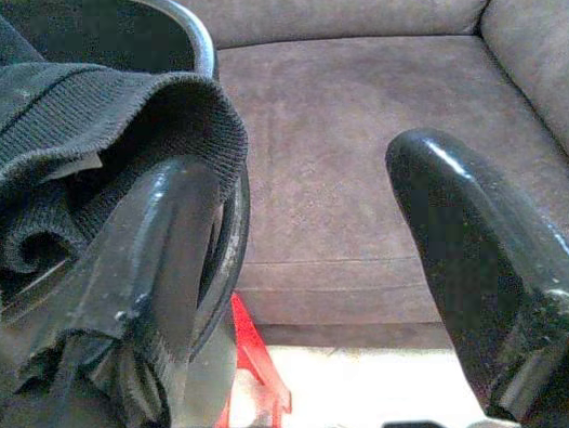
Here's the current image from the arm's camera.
When the point at (213, 140) and the point at (333, 140) are compared by distance to the camera, the closer is the point at (213, 140).
In camera coordinates, the point at (195, 142) has a depth of 4.4 inches.
For the point at (121, 273) versus the point at (385, 412), the deeper object is the point at (385, 412).
Between the point at (25, 146) and the point at (331, 116), the one closer to the camera is the point at (25, 146).
